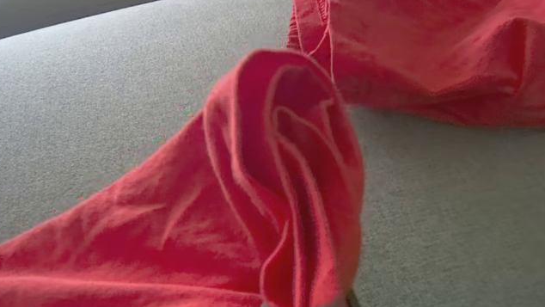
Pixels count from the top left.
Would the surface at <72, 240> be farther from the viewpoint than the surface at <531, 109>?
no

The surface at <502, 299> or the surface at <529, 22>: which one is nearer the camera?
The closer one is the surface at <502, 299>.

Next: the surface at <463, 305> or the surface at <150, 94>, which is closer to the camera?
Should be the surface at <463, 305>.

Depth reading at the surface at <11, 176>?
Roughly 21.5 centimetres from the viewpoint.

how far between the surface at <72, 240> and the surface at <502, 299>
Somewhere around 15.2 centimetres.

